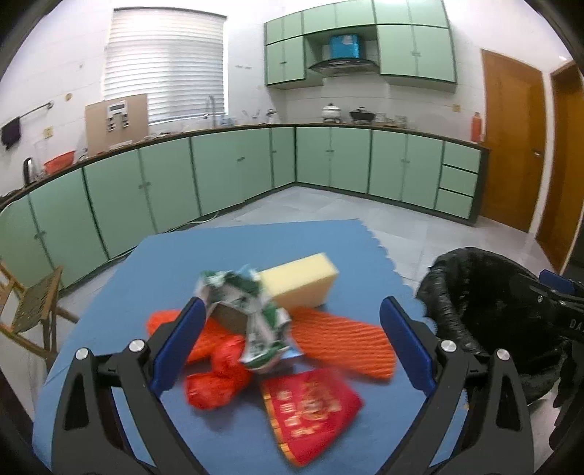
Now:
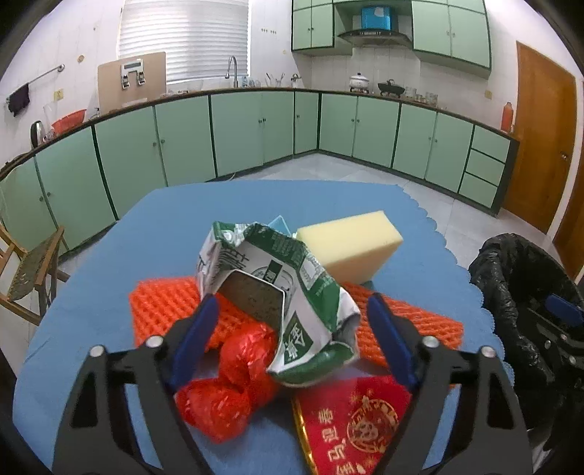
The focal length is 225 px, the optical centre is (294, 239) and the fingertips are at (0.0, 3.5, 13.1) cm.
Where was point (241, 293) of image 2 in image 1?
[225, 317]
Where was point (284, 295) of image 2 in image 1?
[249, 315]
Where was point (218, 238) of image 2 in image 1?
[206, 282]
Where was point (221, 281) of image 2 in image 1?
[211, 310]
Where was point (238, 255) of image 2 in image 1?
[221, 292]
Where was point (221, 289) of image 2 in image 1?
[212, 315]
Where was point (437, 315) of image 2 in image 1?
[373, 326]
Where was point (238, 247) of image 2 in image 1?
[220, 287]
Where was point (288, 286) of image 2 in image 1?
[252, 310]
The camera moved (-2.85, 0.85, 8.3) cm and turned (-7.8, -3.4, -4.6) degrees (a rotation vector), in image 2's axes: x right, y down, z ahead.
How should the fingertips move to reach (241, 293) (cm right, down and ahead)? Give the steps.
Same point in image 1: (225, 317)
Lens distortion: too large to triangulate
Depth by eye ≈ 15.0 cm
Right of the camera ≈ -3.6 cm
Down from the camera ≈ 3.8 cm
From the fingertips = (right, down, depth) - fingertips = (-3.6, 3.8, 15.0) - (0.0, 3.5, 13.1) = (-3.6, 0.3, 1.9) cm
Between the fingers? no
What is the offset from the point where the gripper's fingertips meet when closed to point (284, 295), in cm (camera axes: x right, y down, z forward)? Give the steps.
Same point in image 1: (249, 315)
Lens distortion: too large to triangulate
Depth by eye ≈ 13.7 cm
Right of the camera = (x - centre x) * depth / focal length = (284 - 294) * 13.7 / 225 = -0.6 cm
Down from the camera = (y - centre y) * depth / focal length = (295 - 239) * 13.7 / 225 = 3.4 cm
From the fingertips = (right, down, depth) - fingertips = (-0.6, 3.4, 13.7) - (0.0, 3.5, 13.1) = (-0.6, -0.1, 0.6) cm
Between the fingers? maybe
